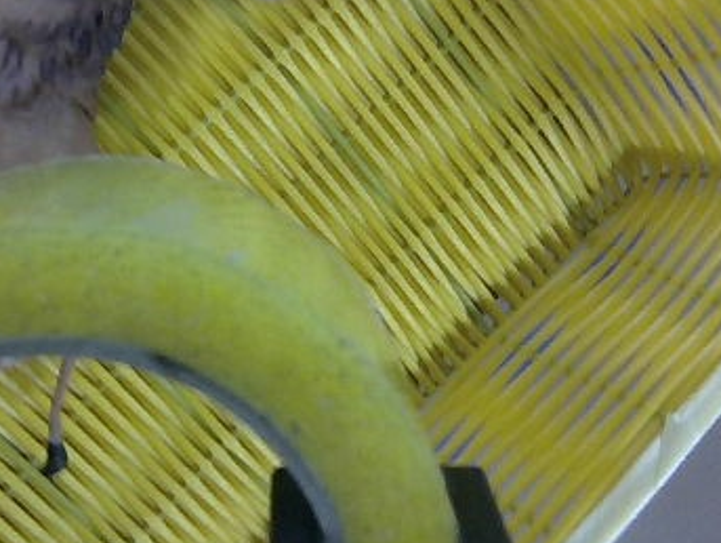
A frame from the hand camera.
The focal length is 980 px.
**Can you measure the surface at column 34, row 396 to the surface at column 528, row 194?
(a) 1.4 in
(b) 3.0 in
(c) 0.7 in
(d) 6.4 in**
(d)

**Can you measure the surface at column 150, row 200 to the surface at column 328, row 11?
(a) 19.7 in
(b) 3.6 in
(c) 6.4 in
(d) 11.2 in**
(c)

**Can you measure the surface at column 658, row 367 to the surface at column 312, row 238?
(a) 6.3 in
(b) 3.3 in**
(a)

**If I'm looking through this camera, how far away is the surface at column 34, row 396?
(a) 6.5 in
(b) 3.8 in
(c) 10.9 in
(d) 2.3 in**
(c)

**Order the surface at column 658, row 367 and the surface at column 156, row 222 by distance to the camera: which is closest?
(a) the surface at column 658, row 367
(b) the surface at column 156, row 222**
(b)

**Identify whichever of the surface at column 150, row 200 and the surface at column 312, row 238 lies farther from the camera.
(a) the surface at column 150, row 200
(b) the surface at column 312, row 238**
(b)

**At what distance from the camera does the surface at column 528, row 194 appear?
(a) 12.3 in
(b) 23.9 in**
(a)

